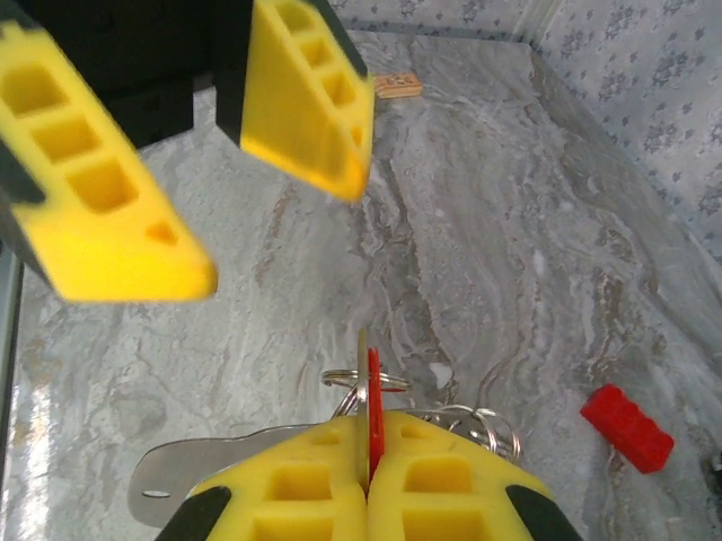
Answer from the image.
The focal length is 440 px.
### Distance of the red block from the lens?
a. 348 millimetres b. 517 millimetres
a.

### What's the red block's width?
a. 13 millimetres b. 34 millimetres c. 21 millimetres d. 56 millimetres
b.

### Straight-line distance, the red block at pixel <613, 414> to the metal plate at pixel <172, 468>?
a. 327 millimetres b. 155 millimetres
a.

